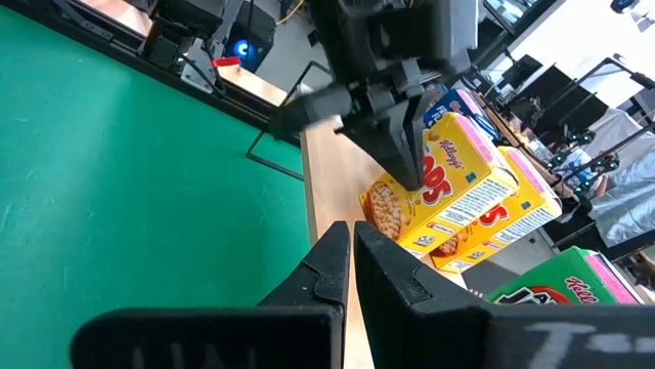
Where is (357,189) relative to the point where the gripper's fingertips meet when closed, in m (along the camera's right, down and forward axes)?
(0.023, -0.011, 0.240)

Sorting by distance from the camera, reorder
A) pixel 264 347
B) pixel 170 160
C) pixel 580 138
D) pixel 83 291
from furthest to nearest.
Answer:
1. pixel 580 138
2. pixel 170 160
3. pixel 83 291
4. pixel 264 347

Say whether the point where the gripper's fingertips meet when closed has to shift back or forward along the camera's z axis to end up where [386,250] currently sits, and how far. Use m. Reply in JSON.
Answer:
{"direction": "back", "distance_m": 0.027}

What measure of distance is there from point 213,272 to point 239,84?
0.388 meters

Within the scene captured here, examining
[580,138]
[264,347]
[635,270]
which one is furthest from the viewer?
[635,270]

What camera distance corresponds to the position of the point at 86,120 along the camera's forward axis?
0.377m

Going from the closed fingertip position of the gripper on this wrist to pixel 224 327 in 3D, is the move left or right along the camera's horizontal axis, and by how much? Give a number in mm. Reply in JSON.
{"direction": "left", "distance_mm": 21}

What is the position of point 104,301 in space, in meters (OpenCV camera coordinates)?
(-0.184, 0.100, 0.274)

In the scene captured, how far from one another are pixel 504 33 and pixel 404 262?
190.28 inches

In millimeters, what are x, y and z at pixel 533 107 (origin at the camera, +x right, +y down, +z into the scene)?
(2089, -750, 3311)

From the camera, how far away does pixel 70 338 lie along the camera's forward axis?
24.6 cm

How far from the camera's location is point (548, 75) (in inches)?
135.31

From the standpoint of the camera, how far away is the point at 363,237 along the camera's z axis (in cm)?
9.1

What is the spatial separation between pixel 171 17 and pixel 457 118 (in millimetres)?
399

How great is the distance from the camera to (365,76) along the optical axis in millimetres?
231

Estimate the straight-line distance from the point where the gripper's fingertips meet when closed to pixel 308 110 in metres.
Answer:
0.105

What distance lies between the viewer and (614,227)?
356.2 cm

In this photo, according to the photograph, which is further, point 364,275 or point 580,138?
point 580,138

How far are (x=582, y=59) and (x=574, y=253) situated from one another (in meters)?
4.703

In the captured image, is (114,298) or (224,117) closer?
(114,298)

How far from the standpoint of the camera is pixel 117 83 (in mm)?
444

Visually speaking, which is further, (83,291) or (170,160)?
(170,160)

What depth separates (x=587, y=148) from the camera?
3214 mm

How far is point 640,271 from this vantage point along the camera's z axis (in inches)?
153.74

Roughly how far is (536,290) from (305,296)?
0.826 feet

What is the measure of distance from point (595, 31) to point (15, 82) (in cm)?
497.2

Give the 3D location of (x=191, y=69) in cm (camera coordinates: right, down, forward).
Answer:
(-21.2, -17.8, 52.5)
